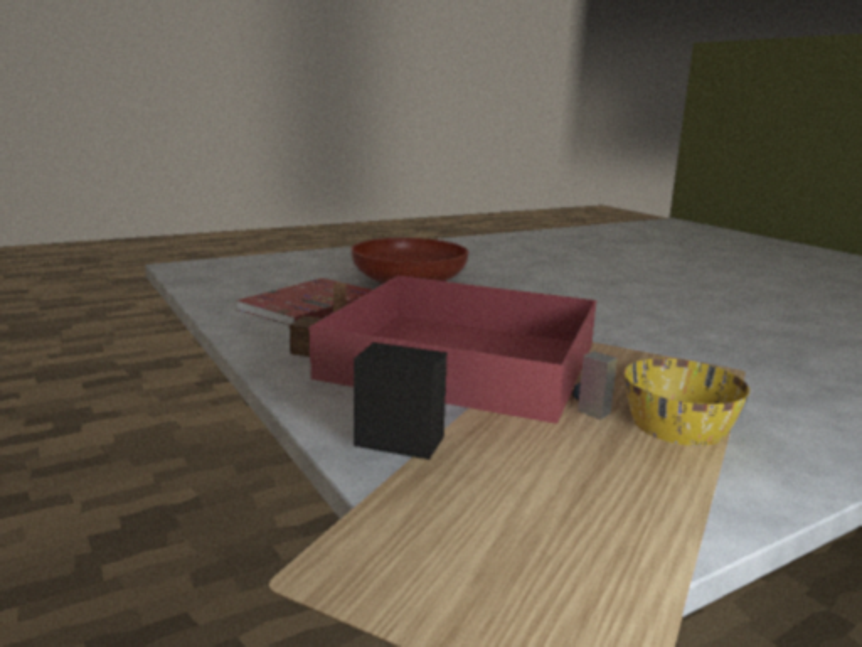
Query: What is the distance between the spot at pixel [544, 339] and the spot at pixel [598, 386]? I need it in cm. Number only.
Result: 25.7
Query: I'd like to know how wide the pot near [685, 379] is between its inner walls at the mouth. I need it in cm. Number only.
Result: 12.6
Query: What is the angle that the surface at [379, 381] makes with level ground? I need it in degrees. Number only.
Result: 90
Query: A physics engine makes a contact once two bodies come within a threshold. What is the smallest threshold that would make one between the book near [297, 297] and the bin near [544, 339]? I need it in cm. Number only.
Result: 9.0
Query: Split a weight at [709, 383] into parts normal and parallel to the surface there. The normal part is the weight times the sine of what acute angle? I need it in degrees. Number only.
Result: 15
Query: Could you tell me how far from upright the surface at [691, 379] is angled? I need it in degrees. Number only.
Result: 15
